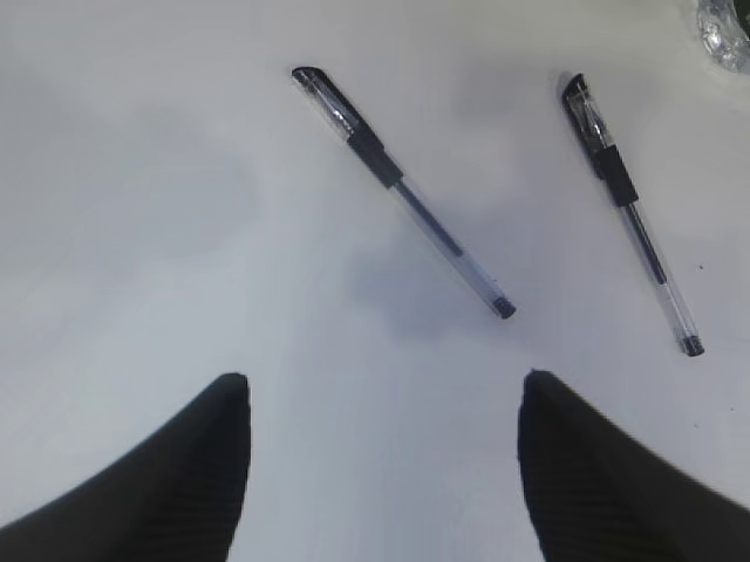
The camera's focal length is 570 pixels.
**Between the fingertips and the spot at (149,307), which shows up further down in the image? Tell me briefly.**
The fingertips are further down in the image.

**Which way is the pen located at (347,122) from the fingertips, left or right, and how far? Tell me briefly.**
Measured left/right from the fingertips, the pen located at (347,122) sits 1.6 cm to the left.

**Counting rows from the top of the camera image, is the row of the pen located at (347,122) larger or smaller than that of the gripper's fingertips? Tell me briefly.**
The row number is smaller for the pen located at (347,122).

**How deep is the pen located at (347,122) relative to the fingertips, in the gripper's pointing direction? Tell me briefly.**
The approach depth from the fingertips to the pen located at (347,122) is about 16.8 cm.

